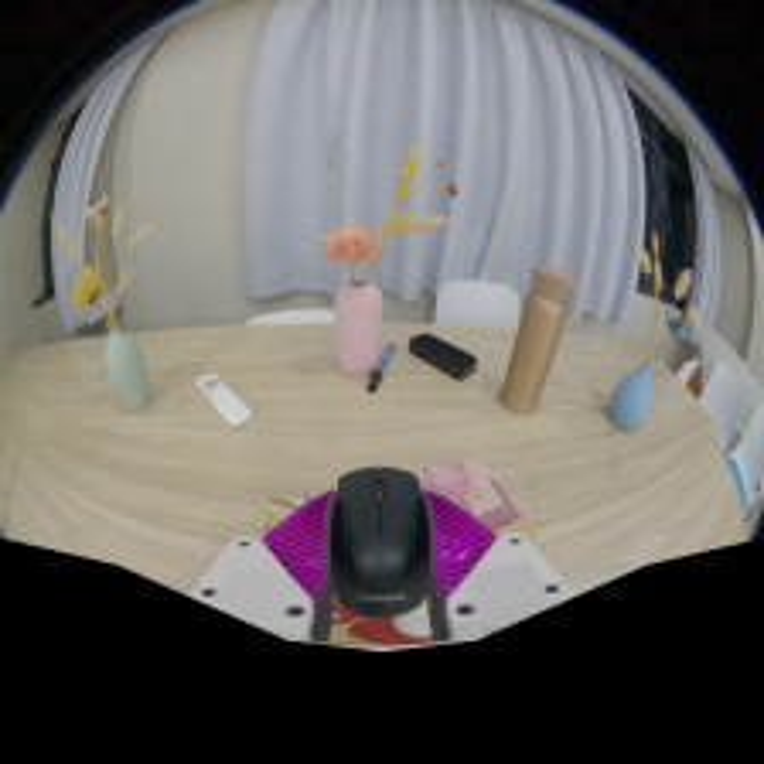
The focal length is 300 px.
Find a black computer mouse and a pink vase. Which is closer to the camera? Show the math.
Black computer mouse: at (380, 523), depth ≈ 11.6 cm
Pink vase: at (356, 305), depth ≈ 40.2 cm
Compare the depths: 11.6 < 40.2
Answer: black computer mouse
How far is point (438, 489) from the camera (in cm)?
30.2
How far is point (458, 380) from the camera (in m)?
0.480
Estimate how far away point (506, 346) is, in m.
0.614
